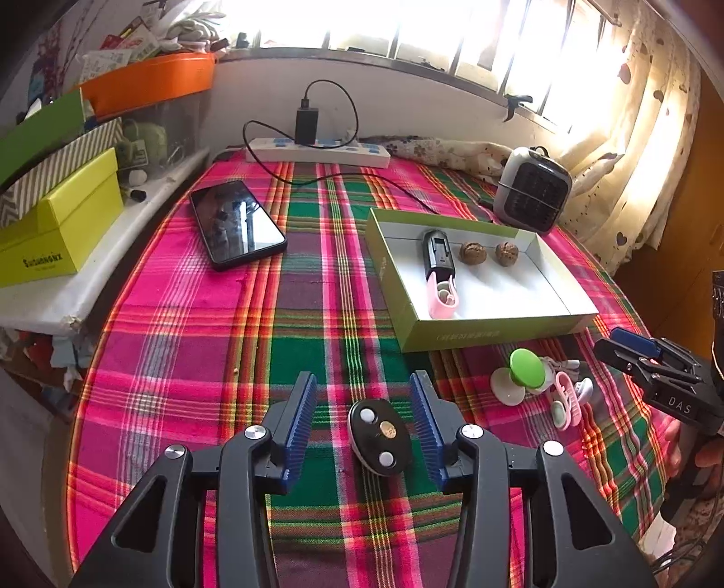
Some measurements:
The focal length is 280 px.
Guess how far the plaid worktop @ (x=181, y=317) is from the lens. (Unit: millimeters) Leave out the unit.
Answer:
181
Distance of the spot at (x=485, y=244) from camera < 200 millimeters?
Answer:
no
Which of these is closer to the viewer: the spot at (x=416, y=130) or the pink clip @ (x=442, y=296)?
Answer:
pink clip @ (x=442, y=296)
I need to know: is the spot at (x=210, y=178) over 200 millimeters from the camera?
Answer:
yes
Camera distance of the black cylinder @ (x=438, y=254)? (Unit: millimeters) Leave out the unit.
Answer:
253
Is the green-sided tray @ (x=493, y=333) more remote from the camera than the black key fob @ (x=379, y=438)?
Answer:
yes
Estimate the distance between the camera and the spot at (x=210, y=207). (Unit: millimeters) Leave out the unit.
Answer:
263
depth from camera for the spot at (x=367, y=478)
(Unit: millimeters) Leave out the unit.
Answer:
135
